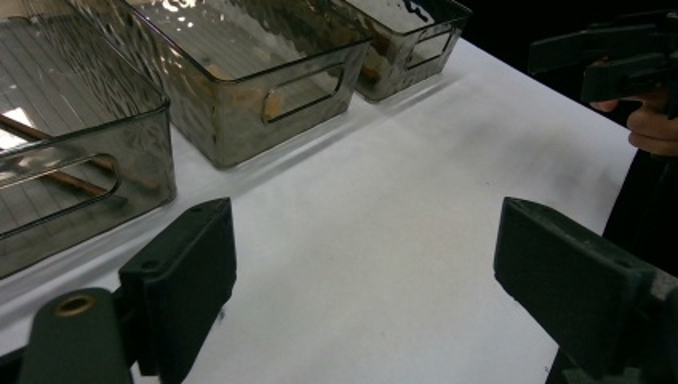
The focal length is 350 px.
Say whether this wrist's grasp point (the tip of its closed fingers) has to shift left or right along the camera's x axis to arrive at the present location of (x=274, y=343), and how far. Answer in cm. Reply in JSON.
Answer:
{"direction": "left", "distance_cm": 4.5}

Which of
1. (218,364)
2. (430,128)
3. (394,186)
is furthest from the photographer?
(430,128)

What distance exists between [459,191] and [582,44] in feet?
0.495

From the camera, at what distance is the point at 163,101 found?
0.589ft

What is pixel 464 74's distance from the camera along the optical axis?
0.462 meters

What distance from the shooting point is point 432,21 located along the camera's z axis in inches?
16.85

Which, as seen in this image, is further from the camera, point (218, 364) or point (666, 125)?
point (666, 125)

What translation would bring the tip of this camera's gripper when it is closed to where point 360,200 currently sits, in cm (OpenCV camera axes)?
(0.7, -0.1, 15.7)

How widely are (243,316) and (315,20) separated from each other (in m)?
0.264

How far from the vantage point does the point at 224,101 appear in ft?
0.690

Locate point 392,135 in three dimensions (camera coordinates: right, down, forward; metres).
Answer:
(0.052, -0.056, 0.336)

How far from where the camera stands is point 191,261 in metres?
0.071

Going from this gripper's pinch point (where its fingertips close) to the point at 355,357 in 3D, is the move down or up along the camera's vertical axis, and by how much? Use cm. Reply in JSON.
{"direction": "down", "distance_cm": 8.4}

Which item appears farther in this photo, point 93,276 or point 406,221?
point 406,221

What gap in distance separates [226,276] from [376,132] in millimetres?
263

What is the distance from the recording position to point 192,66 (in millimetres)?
208

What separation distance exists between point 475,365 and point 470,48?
470 millimetres

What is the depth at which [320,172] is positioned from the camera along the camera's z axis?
280mm

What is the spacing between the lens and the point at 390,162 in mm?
308

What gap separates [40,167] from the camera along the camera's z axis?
0.148 m

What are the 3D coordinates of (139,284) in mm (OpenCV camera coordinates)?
(-35, 16, 60)

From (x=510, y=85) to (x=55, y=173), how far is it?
509mm

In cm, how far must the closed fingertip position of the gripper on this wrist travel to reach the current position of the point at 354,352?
11.5

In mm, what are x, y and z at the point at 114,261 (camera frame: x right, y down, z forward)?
(-127, 39, 195)

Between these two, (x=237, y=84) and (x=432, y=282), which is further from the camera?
(x=432, y=282)

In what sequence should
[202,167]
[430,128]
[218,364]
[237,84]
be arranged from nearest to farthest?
[218,364], [237,84], [202,167], [430,128]

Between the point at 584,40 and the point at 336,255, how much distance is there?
0.259 metres
